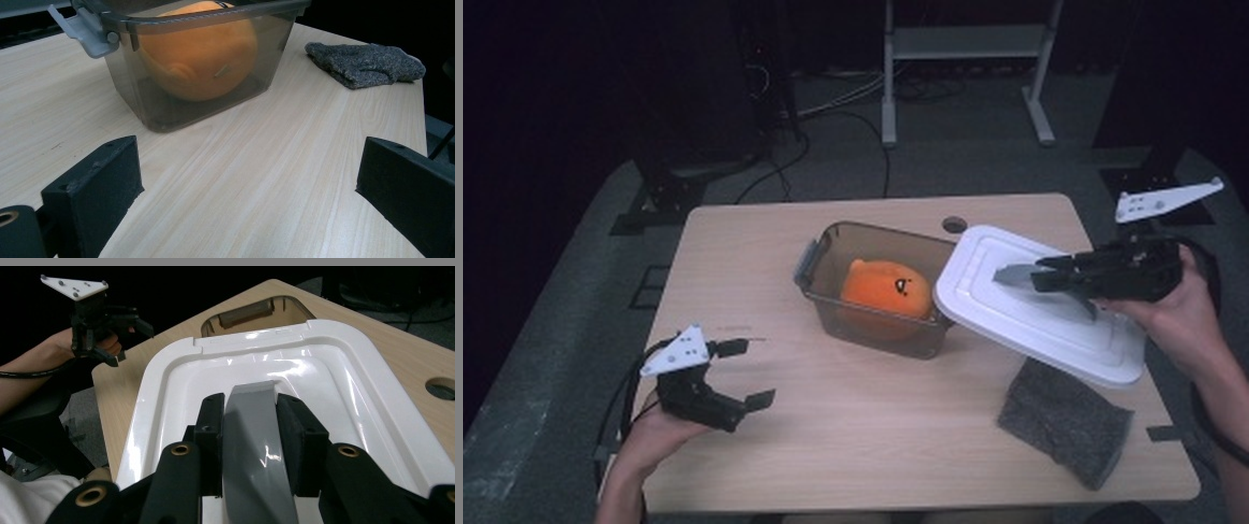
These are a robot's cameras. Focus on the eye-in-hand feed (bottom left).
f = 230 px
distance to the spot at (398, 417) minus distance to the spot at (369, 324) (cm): -38.4
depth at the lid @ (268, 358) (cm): 16.7
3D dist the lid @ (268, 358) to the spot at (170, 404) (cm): 7.7
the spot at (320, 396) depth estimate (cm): 13.4
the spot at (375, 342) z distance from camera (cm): 45.5
